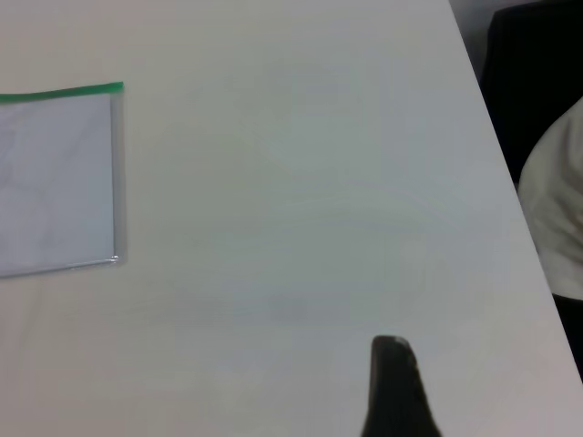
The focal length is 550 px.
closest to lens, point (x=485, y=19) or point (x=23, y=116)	Point (x=23, y=116)
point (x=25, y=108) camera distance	0.601 m
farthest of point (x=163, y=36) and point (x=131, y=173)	Point (x=163, y=36)
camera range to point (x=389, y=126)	0.613 m
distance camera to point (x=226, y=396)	0.453 m
